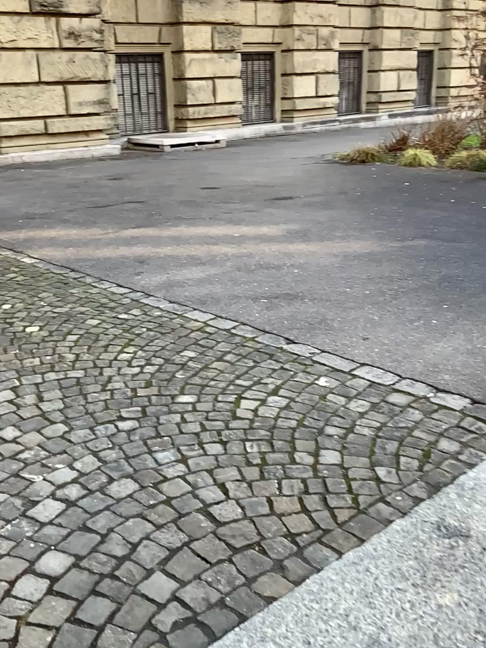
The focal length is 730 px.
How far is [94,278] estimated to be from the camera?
4.73 m

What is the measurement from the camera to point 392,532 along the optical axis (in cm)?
216

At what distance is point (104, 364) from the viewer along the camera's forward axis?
3389 mm

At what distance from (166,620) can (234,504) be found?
548 mm

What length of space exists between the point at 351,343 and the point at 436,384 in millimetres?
583

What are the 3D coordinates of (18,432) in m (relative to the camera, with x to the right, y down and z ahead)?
(-0.86, 0.42, 2.76)

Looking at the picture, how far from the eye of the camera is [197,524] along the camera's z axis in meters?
2.21

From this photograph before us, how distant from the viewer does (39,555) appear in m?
2.04

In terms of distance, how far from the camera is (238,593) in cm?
192

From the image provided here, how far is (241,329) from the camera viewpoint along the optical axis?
381 cm

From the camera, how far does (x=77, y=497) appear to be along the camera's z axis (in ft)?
7.67

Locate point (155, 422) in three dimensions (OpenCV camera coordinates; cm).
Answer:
(-34, 39, 284)

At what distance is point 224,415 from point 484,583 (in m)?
1.23

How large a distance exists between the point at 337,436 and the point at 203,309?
1.60m

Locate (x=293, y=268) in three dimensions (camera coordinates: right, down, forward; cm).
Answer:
(34, -38, 498)

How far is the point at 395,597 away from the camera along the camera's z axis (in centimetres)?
189
